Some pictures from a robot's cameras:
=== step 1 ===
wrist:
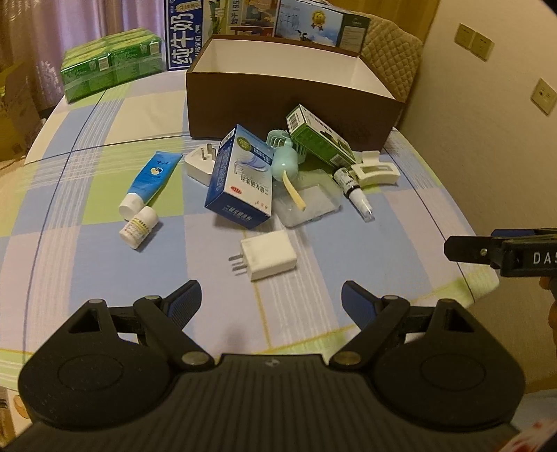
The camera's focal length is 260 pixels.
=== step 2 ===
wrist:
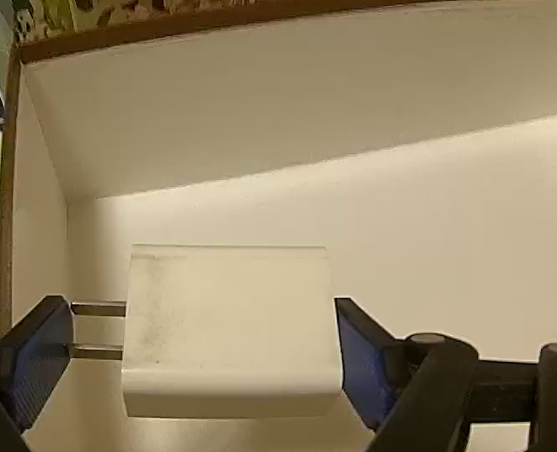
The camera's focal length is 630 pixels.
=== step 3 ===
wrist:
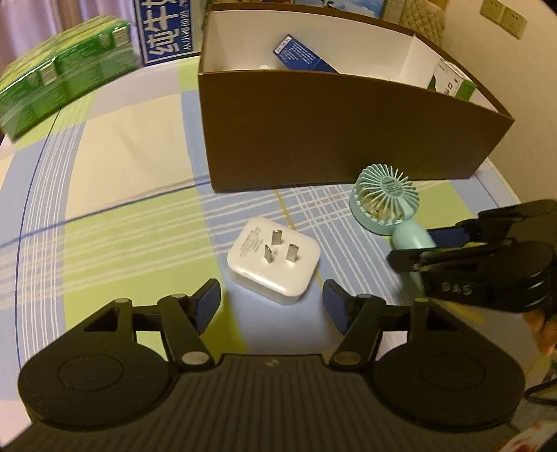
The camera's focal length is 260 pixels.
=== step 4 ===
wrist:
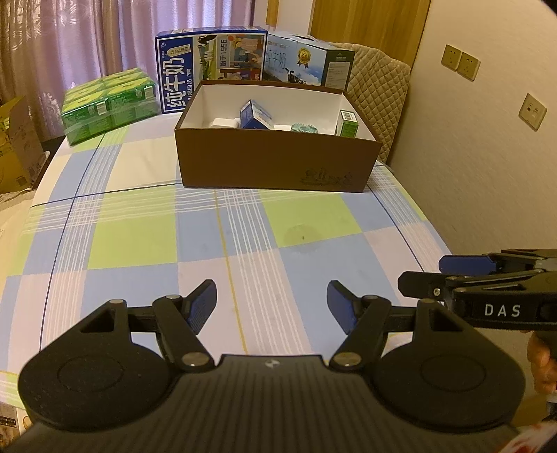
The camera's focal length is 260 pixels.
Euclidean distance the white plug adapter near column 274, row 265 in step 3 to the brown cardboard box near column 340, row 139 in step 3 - 113 millimeters.
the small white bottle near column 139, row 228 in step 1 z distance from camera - 262 millimeters.
